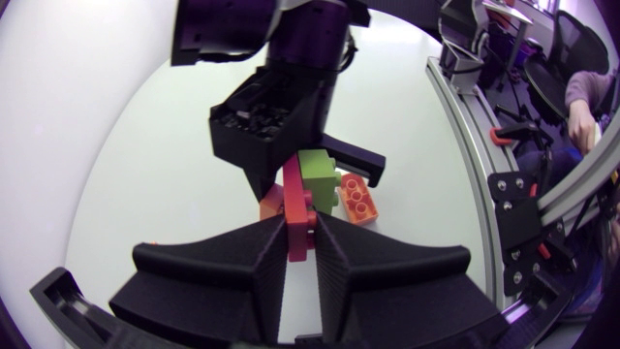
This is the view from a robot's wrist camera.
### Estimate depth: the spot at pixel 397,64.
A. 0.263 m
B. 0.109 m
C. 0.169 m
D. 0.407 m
D.

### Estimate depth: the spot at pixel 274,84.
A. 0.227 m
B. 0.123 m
B.

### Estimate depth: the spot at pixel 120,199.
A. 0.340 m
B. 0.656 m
A.

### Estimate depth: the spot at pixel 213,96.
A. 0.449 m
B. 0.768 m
A.

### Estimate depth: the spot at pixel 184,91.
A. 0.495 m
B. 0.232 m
A.

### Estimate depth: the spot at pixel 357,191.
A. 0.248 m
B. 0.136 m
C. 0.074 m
A.

